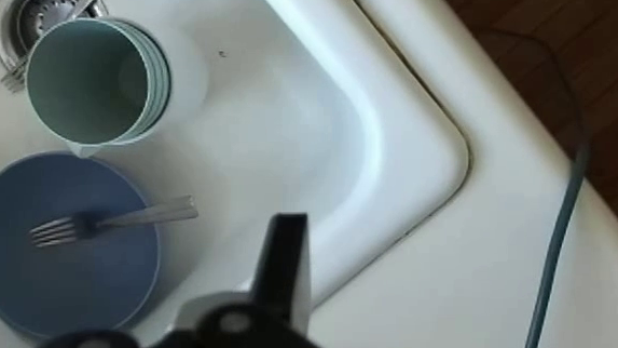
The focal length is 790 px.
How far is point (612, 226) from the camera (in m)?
0.57
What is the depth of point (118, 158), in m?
0.74
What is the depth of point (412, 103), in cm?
54.3
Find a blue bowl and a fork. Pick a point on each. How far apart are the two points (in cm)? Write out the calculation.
Blue bowl: at (64, 289), depth ≈ 71.6 cm
Fork: at (79, 227), depth ≈ 72.3 cm
Difference in the image plane ≈ 5.6 cm
Depth difference = 72.3 - 71.6 = 0.7 cm
Distance = √(difference in the image plane² + depth difference²) = √(5.6² + 0.7²) = 5.6 cm
